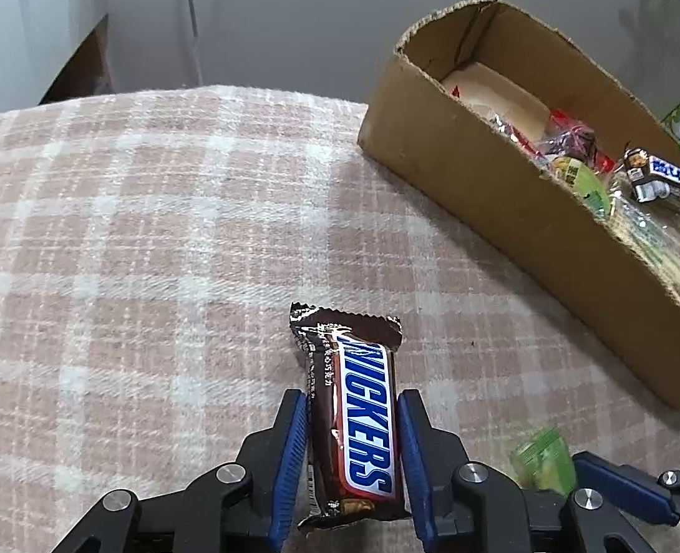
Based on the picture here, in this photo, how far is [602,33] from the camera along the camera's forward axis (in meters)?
0.452

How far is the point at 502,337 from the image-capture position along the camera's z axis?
162mm

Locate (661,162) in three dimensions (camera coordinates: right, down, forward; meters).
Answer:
(0.197, -0.075, 0.168)

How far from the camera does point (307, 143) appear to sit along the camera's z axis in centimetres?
18.4

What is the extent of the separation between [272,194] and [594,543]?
167 millimetres

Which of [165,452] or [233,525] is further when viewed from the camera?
[165,452]

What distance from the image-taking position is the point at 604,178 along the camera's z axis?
185 millimetres

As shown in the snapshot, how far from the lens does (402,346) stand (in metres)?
0.151

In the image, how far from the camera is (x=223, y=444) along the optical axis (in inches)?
4.78

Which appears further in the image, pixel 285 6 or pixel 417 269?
pixel 285 6

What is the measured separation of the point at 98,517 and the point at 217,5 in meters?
0.625

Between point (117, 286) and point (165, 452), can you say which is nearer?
point (165, 452)

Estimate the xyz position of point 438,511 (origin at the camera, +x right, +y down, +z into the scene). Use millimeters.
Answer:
(20, 49, 67)

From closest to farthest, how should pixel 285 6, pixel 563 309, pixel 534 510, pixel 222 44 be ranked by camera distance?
1. pixel 534 510
2. pixel 563 309
3. pixel 285 6
4. pixel 222 44

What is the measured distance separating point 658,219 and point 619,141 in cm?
9.5

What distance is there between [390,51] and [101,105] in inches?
20.46

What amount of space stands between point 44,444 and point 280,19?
60.3cm

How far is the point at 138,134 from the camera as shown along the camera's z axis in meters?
0.166

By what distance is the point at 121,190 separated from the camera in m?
0.152

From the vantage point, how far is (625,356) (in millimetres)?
167

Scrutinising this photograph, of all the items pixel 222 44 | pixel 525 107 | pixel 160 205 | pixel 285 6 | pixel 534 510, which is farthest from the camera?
pixel 222 44

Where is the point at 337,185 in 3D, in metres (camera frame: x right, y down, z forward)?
(-0.001, -0.043, 0.177)

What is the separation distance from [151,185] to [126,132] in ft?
0.138
